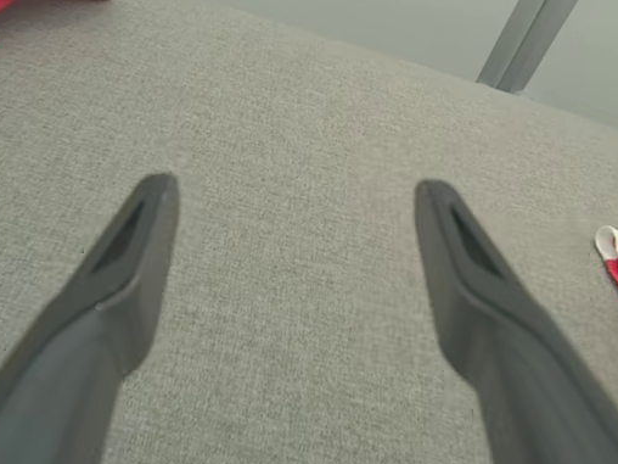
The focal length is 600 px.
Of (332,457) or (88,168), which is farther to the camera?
(88,168)

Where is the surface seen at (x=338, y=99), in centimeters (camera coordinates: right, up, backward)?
(1.8, 7.7, -34.2)

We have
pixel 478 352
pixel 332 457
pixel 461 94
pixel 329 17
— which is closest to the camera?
pixel 478 352

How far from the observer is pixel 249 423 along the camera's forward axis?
19.0 centimetres

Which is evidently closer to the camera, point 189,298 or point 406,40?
point 189,298

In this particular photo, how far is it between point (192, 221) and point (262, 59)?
15.5 centimetres

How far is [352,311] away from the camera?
23.1cm

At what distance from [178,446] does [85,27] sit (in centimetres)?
24.1

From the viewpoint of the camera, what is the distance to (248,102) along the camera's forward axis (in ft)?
1.015

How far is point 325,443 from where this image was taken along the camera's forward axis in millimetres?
193

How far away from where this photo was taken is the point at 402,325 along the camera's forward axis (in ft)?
0.769

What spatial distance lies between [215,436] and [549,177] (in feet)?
0.824

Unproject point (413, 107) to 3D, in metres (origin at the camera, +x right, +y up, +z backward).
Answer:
(0.065, 0.077, -0.366)

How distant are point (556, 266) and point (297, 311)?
0.139 meters

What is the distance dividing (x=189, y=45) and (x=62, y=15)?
0.241ft

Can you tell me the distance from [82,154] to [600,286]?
24.4 centimetres

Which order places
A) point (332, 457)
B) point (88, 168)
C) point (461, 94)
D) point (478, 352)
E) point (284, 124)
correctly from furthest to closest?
point (461, 94), point (284, 124), point (88, 168), point (332, 457), point (478, 352)

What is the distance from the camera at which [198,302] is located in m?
0.213

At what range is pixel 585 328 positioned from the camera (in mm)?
265

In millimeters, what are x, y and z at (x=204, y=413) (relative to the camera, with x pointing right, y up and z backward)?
(-32, -56, -188)

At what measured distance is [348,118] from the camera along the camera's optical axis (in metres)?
0.326

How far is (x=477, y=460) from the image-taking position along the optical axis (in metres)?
0.206

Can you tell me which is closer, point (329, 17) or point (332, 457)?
point (332, 457)
